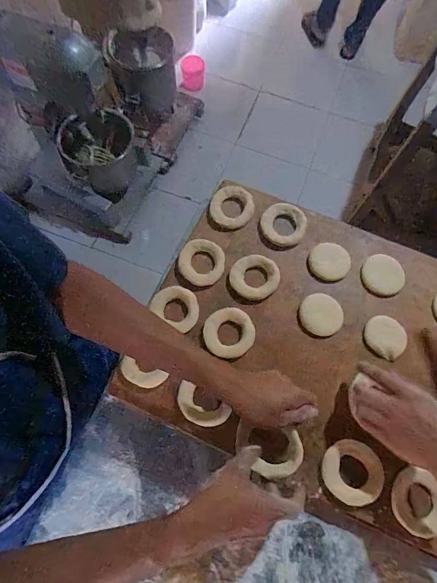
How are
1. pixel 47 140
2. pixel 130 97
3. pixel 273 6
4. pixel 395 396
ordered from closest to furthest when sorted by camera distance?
1. pixel 395 396
2. pixel 47 140
3. pixel 130 97
4. pixel 273 6

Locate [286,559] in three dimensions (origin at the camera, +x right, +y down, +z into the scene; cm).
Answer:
(9.1, 35.5, 48.1)

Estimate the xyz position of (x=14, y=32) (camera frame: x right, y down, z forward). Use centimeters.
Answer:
(-69.3, -88.0, 123.7)

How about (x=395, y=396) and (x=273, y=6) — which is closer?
(x=395, y=396)

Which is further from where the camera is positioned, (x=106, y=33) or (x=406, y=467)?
(x=106, y=33)

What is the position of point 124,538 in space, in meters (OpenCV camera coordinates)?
(-0.092, 0.244, 0.360)

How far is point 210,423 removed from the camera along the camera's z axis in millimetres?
503

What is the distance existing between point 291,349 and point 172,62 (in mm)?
1730

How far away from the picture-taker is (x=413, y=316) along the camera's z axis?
571mm

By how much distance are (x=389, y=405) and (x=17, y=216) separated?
0.529 meters

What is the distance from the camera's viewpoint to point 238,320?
557 mm

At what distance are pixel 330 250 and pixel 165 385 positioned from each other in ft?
1.121

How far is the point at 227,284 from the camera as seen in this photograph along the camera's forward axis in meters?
0.590

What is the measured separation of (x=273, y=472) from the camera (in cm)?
45.7

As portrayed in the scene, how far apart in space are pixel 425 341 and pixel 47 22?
148.9 centimetres

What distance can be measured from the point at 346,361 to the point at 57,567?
0.430m

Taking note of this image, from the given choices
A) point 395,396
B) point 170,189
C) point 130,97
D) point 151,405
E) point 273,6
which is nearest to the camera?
point 395,396

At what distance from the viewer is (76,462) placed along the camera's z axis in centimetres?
51.1

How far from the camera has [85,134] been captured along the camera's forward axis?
150.9 centimetres

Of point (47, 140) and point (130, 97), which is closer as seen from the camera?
point (47, 140)

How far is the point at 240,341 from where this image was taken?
0.546 m

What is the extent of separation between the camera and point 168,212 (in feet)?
6.124

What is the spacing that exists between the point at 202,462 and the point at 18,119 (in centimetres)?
156.7
